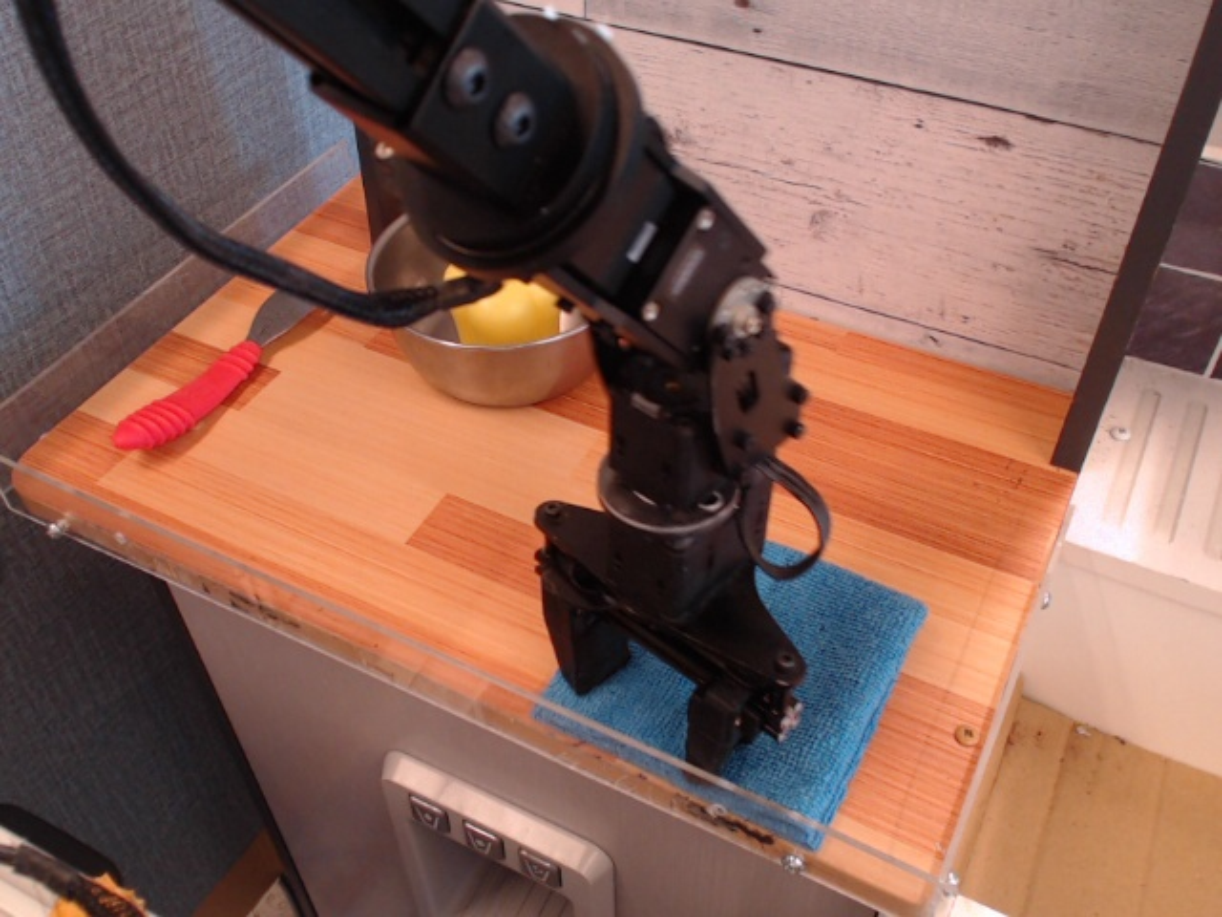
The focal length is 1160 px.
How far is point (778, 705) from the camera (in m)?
0.34
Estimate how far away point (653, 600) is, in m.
0.34
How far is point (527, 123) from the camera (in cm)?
19.9
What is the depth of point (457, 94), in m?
0.18
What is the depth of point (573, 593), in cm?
37.7
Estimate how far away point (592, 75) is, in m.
0.20
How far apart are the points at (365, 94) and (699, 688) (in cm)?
21.6
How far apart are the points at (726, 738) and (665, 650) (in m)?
0.03
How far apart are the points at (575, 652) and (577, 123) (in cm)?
22.4
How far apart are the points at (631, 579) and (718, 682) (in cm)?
4.0
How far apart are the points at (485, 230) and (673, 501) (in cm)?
12.4
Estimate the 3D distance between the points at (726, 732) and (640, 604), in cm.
4.6
